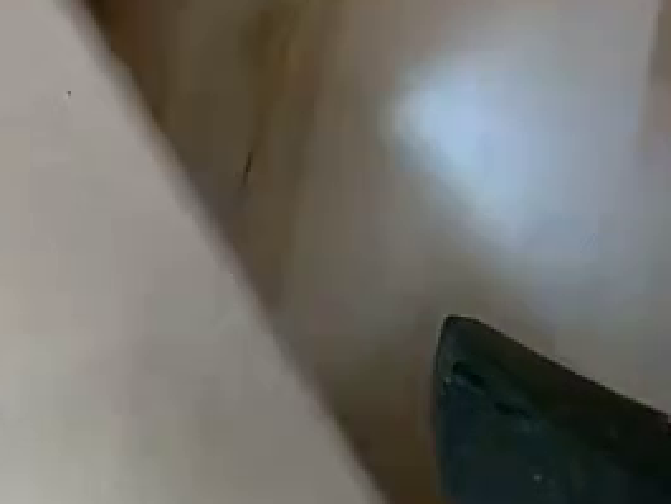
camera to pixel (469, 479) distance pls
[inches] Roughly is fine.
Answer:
4
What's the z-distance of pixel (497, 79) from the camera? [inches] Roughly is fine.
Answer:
9
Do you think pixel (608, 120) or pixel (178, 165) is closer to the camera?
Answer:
pixel (608, 120)
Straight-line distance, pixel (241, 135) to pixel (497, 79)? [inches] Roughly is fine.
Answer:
3
